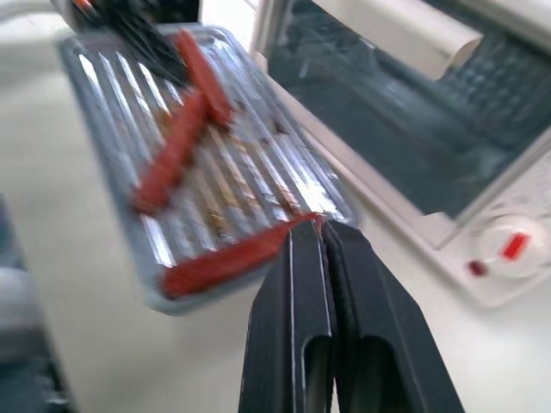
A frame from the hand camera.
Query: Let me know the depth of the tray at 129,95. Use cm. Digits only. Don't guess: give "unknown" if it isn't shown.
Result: 23.5
